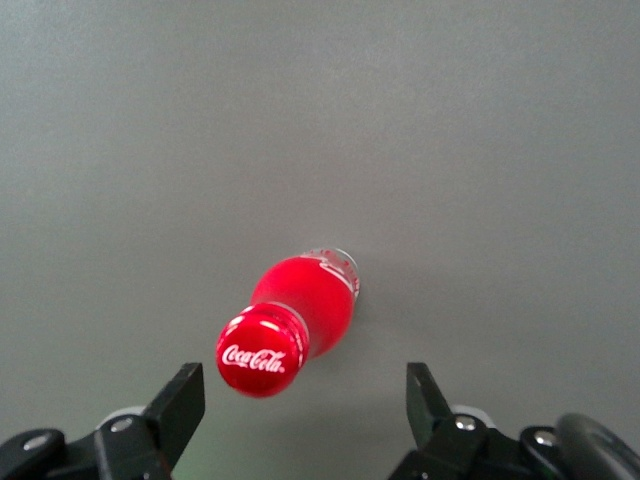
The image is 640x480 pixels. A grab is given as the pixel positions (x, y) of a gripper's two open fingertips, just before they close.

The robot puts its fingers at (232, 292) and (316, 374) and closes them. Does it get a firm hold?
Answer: Yes

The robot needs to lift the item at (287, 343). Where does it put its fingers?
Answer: [[227, 289], [326, 374]]

